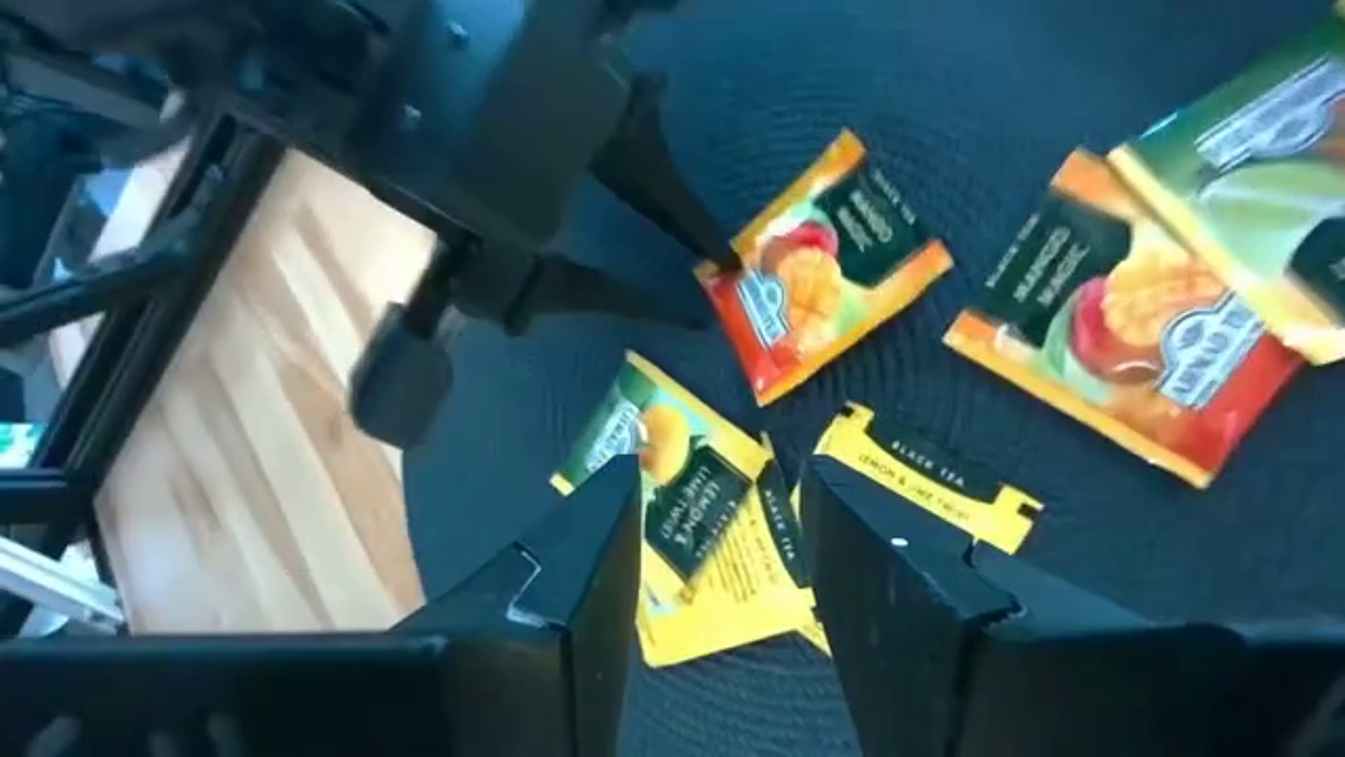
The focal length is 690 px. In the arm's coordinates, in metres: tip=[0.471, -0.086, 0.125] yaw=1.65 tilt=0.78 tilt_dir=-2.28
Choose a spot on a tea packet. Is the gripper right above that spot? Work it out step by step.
Tea packet: at (1234, 169)
Going straight down, the gripper lands at: (931, 489)
Offset right in the image ≈ 0.082 m
Offset up in the image ≈ 0.083 m
Image right, in the arm's axes = (cos(yaw), sin(yaw)) = (cos(1.65), sin(1.65)) = (-0.079, 0.997)
Image up, in the arm's axes = (-sin(yaw), cos(yaw)) = (-0.997, -0.079)
Move = offset right × image right + offset up × image up = 0.082 × (-0.079, 0.997) + 0.083 × (-0.997, -0.079) = (-0.089, 0.075) m
Goal = tip + move = (0.471, -0.086) + (-0.089, 0.075) = (0.382, -0.011) m
Distance to move = √((-0.089)² + 0.075²) = 0.116 m
Lined up (within 0.02 m)? 0.116 ≥ 0.02, so no
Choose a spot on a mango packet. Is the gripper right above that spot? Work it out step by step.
Mango packet: at (843, 255)
Going straight down, the gripper lands at: (931, 489)
Offset right in the image ≈ -0.023 m
Offset up in the image ≈ 0.078 m
Image right, in the arm's axes = (cos(yaw), sin(yaw)) = (cos(1.65), sin(1.65)) = (-0.079, 0.997)
Image up, in the arm's axes = (-sin(yaw), cos(yaw)) = (-0.997, -0.079)
Move = offset right × image right + offset up × image up = -0.023 × (-0.079, 0.997) + 0.078 × (-0.997, -0.079) = (-0.076, -0.029) m
Goal = tip + move = (0.471, -0.086) + (-0.076, -0.029) = (0.395, -0.115) m
Distance to move = √((-0.076)² + (-0.029)²) = 0.081 m
Lined up (within 0.02 m)? 0.081 ≥ 0.02, so no
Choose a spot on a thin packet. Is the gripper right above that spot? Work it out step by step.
Thin packet: at (702, 461)
Going straight down, the gripper lands at: (931, 489)
Offset right in the image ≈ -0.078 m
Offset up in the image ≈ 0.010 m
Image right, in the arm's axes = (cos(yaw), sin(yaw)) = (cos(1.65), sin(1.65)) = (-0.079, 0.997)
Image up, in the arm's axes = (-sin(yaw), cos(yaw)) = (-0.997, -0.079)
Move = offset right × image right + offset up × image up = -0.078 × (-0.079, 0.997) + 0.010 × (-0.997, -0.079) = (-0.004, -0.079) m
Goal = tip + move = (0.471, -0.086) + (-0.004, -0.079) = (0.467, -0.165) m
Distance to move = √((-0.004)² + (-0.079)²) = 0.079 m
Lined up (within 0.02 m)? 0.079 ≥ 0.02, so no
